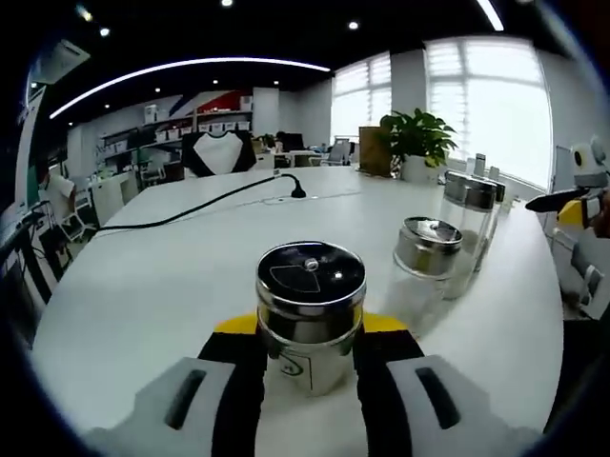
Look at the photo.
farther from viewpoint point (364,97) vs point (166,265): Point (364,97)
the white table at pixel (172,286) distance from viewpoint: 171 mm
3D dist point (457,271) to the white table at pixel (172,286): 287 mm
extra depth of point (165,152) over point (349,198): 3036 mm
